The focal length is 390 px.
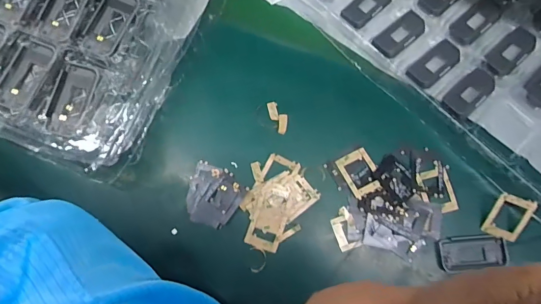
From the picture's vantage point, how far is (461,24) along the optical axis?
1.688ft

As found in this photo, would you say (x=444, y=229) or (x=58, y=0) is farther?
(x=444, y=229)

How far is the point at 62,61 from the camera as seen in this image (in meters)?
0.401

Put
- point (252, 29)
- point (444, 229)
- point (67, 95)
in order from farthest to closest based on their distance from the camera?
point (252, 29) > point (444, 229) > point (67, 95)

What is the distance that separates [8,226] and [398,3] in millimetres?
512

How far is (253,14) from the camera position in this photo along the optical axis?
20.42 inches

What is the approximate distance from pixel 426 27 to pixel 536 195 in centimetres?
24.6

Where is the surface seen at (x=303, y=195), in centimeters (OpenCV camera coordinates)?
(4.0, 5.3, 46.8)

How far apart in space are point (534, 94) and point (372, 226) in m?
0.265

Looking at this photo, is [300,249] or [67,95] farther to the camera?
[300,249]

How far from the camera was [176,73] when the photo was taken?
1.650 feet

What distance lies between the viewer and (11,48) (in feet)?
1.327

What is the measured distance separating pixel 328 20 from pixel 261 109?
0.154m

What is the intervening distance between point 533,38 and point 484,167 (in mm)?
192

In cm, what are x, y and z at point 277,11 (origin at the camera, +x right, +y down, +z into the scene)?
(1.0, -19.1, 52.6)

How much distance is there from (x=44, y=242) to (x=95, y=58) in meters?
0.221

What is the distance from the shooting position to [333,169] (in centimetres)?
47.4

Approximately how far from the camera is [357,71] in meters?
0.502

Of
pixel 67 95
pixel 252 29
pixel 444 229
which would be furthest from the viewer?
pixel 252 29

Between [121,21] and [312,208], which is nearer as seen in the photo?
[121,21]

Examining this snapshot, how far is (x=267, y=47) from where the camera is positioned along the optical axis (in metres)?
0.499

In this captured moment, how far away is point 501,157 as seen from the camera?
1.507 feet

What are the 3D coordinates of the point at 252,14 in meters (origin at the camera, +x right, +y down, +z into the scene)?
(-0.024, -0.185, 0.518)
